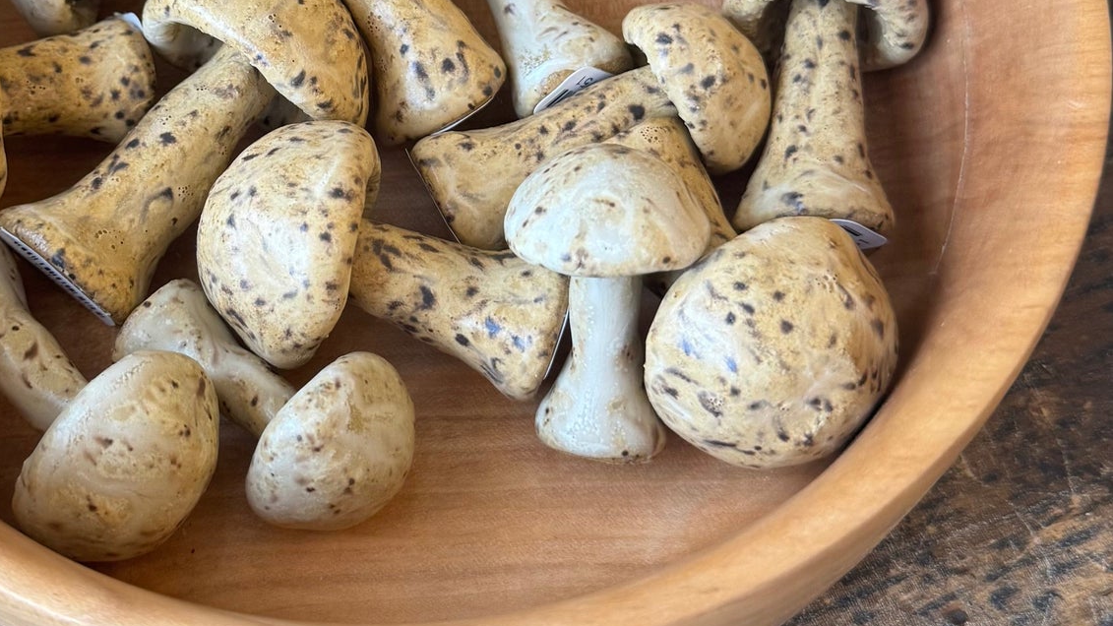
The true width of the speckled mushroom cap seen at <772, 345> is 4 cm.
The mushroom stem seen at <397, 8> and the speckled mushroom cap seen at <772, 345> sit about 10 cm from each other.
